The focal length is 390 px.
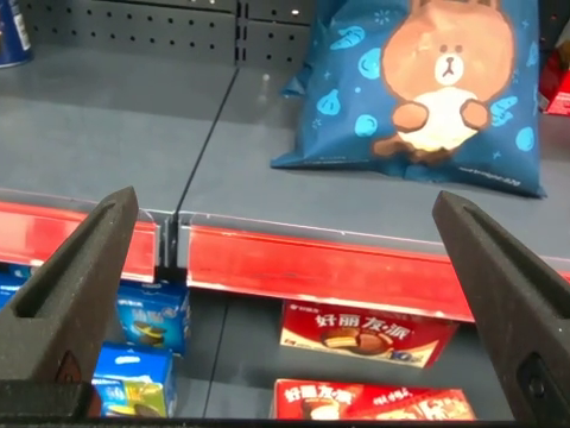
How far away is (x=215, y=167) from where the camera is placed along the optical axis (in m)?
0.31

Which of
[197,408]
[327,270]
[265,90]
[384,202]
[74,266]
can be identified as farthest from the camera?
[197,408]

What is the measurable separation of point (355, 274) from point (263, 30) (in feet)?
1.13

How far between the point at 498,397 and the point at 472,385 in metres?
0.04

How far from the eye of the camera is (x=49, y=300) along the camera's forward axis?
79mm

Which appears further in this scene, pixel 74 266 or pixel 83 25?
pixel 83 25

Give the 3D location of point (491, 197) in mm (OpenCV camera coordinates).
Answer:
(162, -13, 318)

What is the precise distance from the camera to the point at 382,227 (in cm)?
27.1

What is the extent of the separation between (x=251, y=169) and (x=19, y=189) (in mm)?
165

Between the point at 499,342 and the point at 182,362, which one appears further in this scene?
the point at 182,362

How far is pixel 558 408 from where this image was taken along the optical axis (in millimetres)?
75

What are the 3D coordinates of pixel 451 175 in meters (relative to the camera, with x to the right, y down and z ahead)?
(0.133, -0.031, 0.320)

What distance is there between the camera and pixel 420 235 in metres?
0.27

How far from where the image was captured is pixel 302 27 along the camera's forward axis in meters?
0.47

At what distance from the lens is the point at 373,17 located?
28.8cm

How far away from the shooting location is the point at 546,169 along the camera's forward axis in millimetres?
365

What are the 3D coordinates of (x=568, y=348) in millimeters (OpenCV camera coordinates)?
(51, 24, 74)

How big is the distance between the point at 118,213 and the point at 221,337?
59.9 cm

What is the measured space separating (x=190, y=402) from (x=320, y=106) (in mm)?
490

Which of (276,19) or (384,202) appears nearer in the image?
(384,202)

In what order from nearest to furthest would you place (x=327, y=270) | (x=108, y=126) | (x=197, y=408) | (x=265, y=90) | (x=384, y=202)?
1. (x=327, y=270)
2. (x=384, y=202)
3. (x=108, y=126)
4. (x=265, y=90)
5. (x=197, y=408)

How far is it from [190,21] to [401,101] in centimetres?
30.5

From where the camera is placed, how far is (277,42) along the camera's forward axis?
479 millimetres
